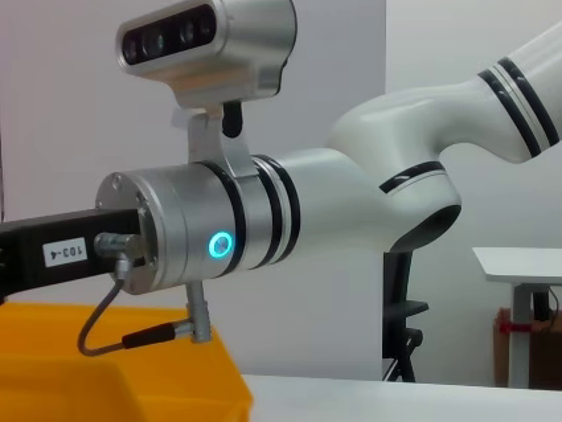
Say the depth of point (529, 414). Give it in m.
Estimated at 0.671 meters.

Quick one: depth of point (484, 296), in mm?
Roughly 2661 millimeters from the viewpoint.

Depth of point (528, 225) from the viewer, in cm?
261.2 centimeters or so.

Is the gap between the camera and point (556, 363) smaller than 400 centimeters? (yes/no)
yes

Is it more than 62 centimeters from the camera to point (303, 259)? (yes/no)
yes

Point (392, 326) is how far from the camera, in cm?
The depth is 163.6 centimeters.

